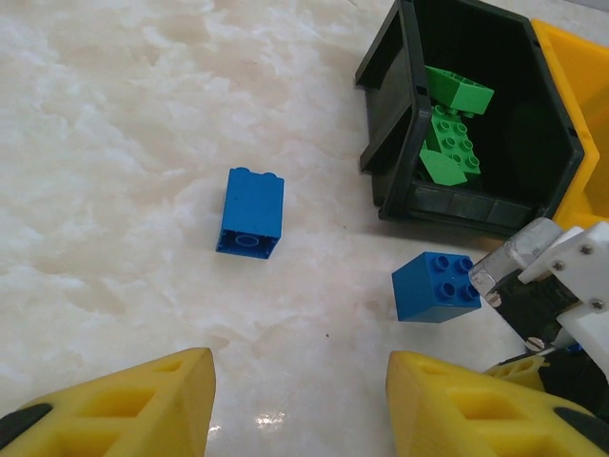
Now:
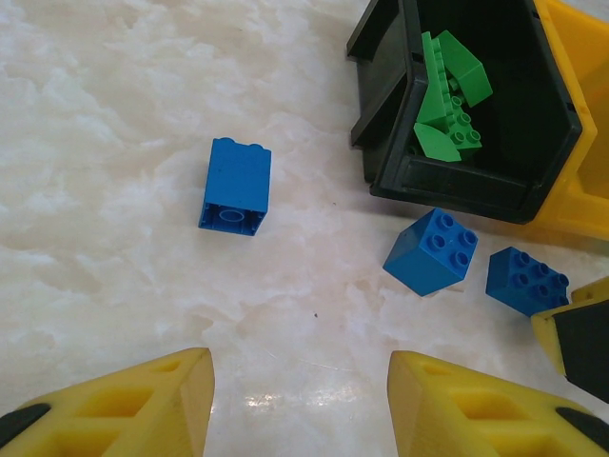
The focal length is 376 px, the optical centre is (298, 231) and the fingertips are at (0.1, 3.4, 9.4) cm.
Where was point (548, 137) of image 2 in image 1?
[551, 161]
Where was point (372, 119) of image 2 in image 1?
[380, 146]
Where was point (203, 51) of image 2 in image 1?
[220, 85]
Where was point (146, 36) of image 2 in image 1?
[167, 72]
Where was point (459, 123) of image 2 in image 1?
[461, 149]
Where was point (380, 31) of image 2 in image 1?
[387, 61]
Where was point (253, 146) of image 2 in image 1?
[267, 174]
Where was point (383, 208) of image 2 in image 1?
[392, 231]
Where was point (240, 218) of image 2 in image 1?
[255, 243]
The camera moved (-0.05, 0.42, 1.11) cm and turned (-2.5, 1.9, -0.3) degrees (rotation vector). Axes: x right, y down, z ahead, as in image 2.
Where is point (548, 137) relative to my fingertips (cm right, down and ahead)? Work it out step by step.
Match in image 1: (551, 161)
Lens distortion: small
Without the rotation = (551, 161) rotated by (2.5, -1.9, 0.3) degrees = (536, 147)
Disparity in x = 536 - 548 = -12 px
Pixels from centre = 536 - 298 = 238 px
Depth = (focal length · move right - pixels from centre · move ahead) / disparity = (376 · (-0.05) - 238 · 1.11) / (-12) = (-18.8 - 264.18) / (-12) = -282.98 / (-12) = 23.6 cm
Right of the camera ≈ 16.0 cm
Down from the camera ≈ -6.0 cm
Offset = (right, down, depth) - fingertips = (16.0, -6.0, 23.6) - (0.1, 3.4, 9.4) = (15.9, -9.4, 14.2) cm
Is that point where the fingertips would close? no
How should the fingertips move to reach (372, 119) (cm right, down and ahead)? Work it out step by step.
Match in image 1: (380, 146)
Lens distortion: small
Without the rotation = (380, 146) rotated by (2.5, -1.9, 0.3) degrees = (368, 130)
Disparity in y = 130 - 119 = 11 px
Pixels from centre = 130 - 231 = -101 px
Depth = (focal length · move down - pixels from centre · move ahead) / disparity = (376 · 0.42 - (-101) · 1.11) / 11 = (157.92 - (-112.11)) / 11 = 270.03 / 11 = 24.5 cm
Right of the camera = (x - centre x) · depth / focal length = (372 - 298) · 24.5 / 376 = 4.8 cm
Down from the camera = (y - centre y) · depth / focal length = (119 - 231) · 24.5 / 376 = -7.3 cm
Offset = (right, down, depth) - fingertips = (4.8, -7.3, 24.5) - (0.1, 3.4, 9.4) = (4.7, -10.7, 15.1) cm
Is that point where the fingertips would close? no
